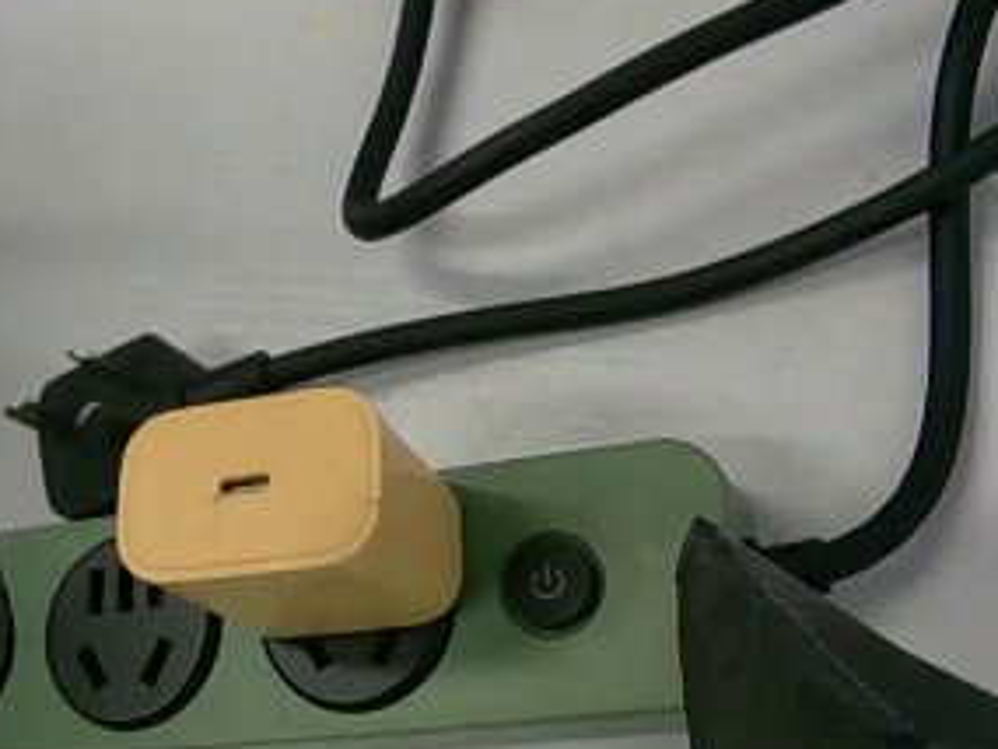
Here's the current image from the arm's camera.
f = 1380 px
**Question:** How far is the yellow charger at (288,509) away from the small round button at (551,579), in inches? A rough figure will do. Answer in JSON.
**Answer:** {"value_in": 2}

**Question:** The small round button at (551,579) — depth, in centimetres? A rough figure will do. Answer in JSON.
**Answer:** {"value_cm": 23}

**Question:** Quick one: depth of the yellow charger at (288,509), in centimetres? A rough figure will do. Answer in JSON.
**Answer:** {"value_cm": 20}

